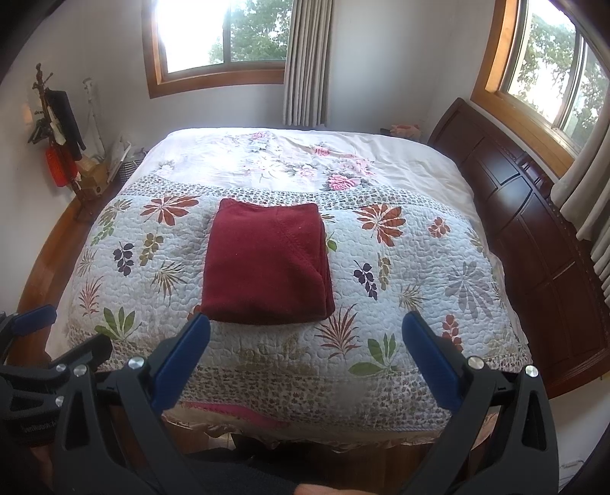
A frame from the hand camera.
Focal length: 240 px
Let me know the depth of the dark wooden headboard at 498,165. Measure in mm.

The depth is 841 mm.

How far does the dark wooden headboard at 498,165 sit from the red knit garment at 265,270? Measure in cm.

Roughly 124.1 cm.

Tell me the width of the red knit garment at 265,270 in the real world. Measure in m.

0.233 m, roughly.

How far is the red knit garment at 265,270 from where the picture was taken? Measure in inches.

Depth: 15.7 in.

